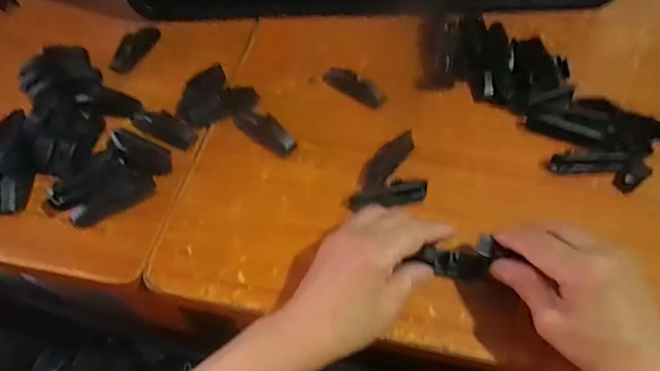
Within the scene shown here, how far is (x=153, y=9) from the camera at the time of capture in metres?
0.543

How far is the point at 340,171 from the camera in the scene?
0.432 m

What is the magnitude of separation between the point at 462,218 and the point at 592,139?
161 millimetres

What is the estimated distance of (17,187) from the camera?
0.413 meters

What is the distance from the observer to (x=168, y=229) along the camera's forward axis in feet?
1.306

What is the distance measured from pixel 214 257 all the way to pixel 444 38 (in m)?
0.350

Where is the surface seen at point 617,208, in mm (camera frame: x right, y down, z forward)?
(263, 21, 413)

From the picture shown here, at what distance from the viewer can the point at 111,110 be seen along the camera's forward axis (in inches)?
18.71

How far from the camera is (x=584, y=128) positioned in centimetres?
44.7

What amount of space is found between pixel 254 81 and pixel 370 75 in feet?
0.427

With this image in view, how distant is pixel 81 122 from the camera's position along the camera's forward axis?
0.458m

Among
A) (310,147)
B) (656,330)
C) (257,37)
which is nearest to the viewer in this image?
(656,330)

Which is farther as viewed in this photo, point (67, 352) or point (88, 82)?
point (67, 352)

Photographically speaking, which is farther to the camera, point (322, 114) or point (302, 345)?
point (322, 114)

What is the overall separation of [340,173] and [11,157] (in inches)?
12.23

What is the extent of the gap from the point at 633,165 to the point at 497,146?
0.126 meters

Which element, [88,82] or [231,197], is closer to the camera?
[231,197]

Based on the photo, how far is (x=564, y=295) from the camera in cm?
30.6

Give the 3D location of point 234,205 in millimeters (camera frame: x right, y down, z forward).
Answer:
(-87, 18, 412)

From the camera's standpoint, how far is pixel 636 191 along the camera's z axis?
422 millimetres

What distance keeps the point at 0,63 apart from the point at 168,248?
1.207 feet

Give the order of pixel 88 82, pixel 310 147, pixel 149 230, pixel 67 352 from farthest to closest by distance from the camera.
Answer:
pixel 67 352 > pixel 88 82 > pixel 310 147 > pixel 149 230

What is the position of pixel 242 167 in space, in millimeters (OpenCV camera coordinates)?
(-85, -18, 434)
